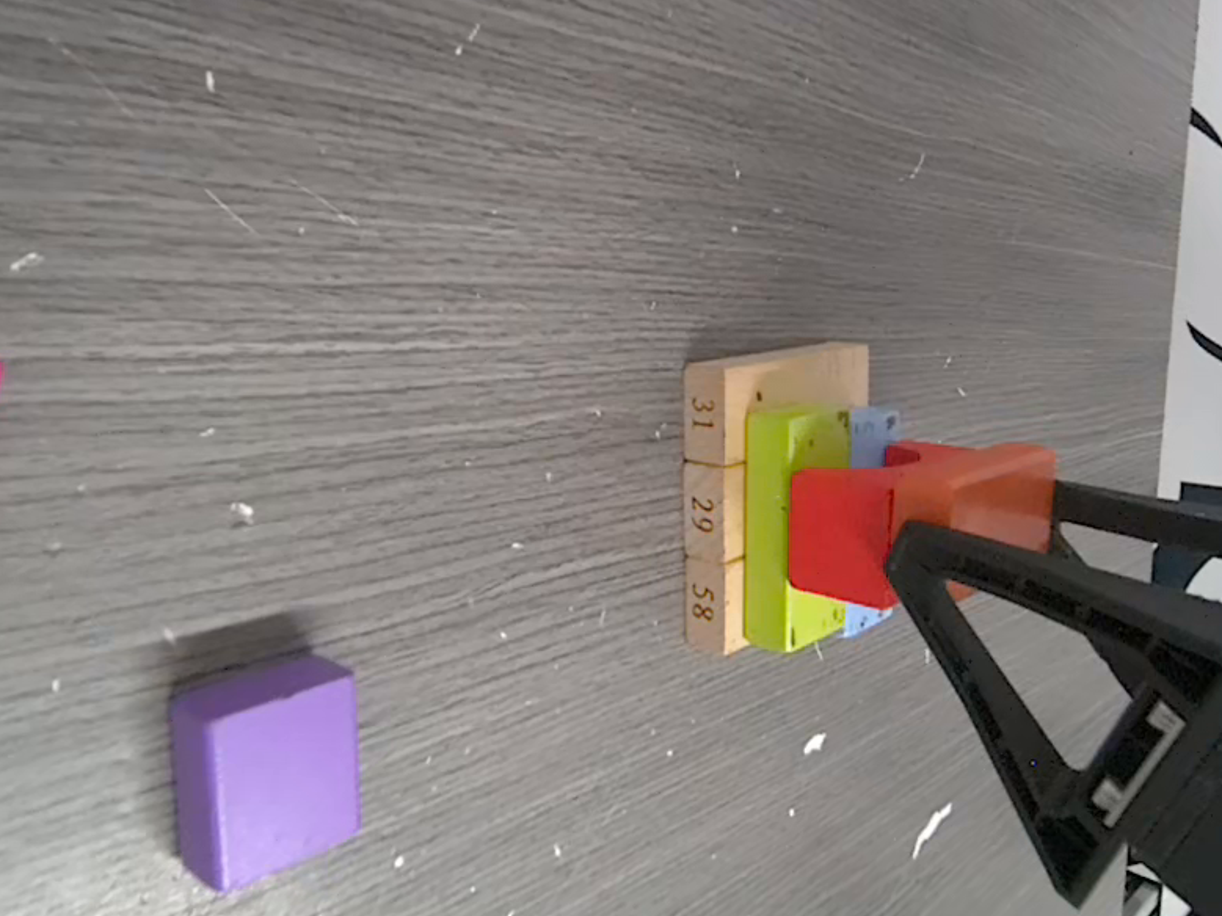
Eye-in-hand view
If the robot picked up the orange block at x=984, y=491, would it need to carry it left or right to reach the purple cube at x=262, y=726? left
Relative to the photo, should the orange block at x=984, y=491 be pushed down or up so it arrives at the purple cube at x=262, y=726? down
Is the purple cube at x=262, y=726 more than 5 cm wide? Nope
